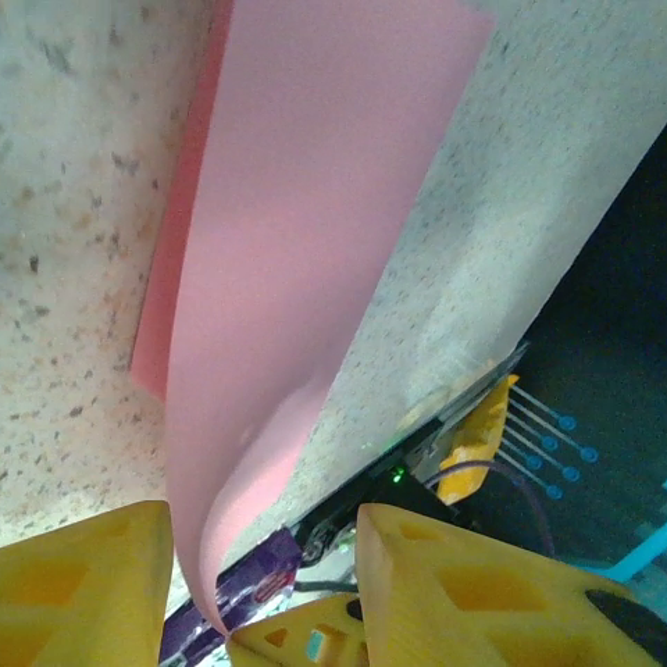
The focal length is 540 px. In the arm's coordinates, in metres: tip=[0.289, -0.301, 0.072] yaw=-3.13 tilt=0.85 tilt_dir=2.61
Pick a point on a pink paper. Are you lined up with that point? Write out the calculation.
Pink paper: at (339, 91)
Going straight down, the gripper lands at: (72, 336)
Offset right in the image ≈ 0.083 m
Offset up in the image ≈ 0.029 m
Image right, in the arm's axes = (cos(yaw), sin(yaw)) = (cos(-3.13), sin(-3.13)) = (-1.000, -0.012)
Image up, in the arm's axes = (-sin(yaw), cos(yaw)) = (0.012, -1.000)
Move = offset right · image right + offset up · image up = 0.083 · (-1.000, -0.012) + 0.029 · (0.012, -1.000) = (-0.083, -0.030) m
Target = tip + move = (0.289, -0.301) + (-0.083, -0.030) = (0.206, -0.331) m
Distance to move = √((-0.083)² + (-0.030)²) = 0.088 m
Lined up (within 0.02 m)? 0.088 ≥ 0.02, so no
